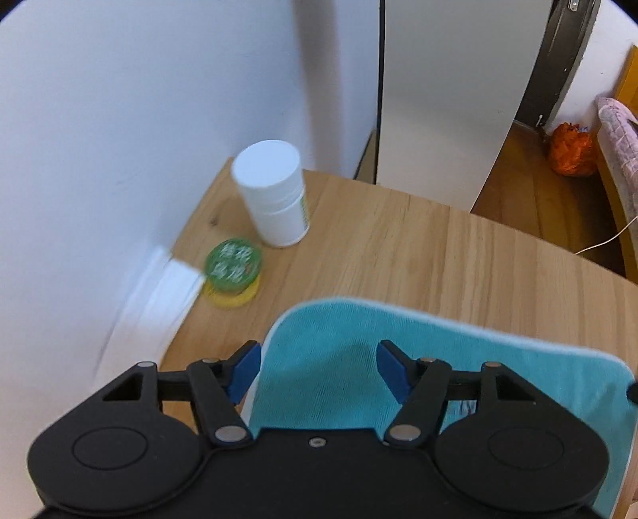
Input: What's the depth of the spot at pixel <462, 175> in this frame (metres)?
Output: 0.37 metres
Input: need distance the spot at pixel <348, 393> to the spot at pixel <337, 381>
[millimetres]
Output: 9 millimetres
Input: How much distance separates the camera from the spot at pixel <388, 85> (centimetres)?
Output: 29 centimetres
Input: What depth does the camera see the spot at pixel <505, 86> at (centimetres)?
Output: 22 centimetres
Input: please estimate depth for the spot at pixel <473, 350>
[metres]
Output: 0.16 metres
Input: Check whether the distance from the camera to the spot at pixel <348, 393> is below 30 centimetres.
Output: Yes
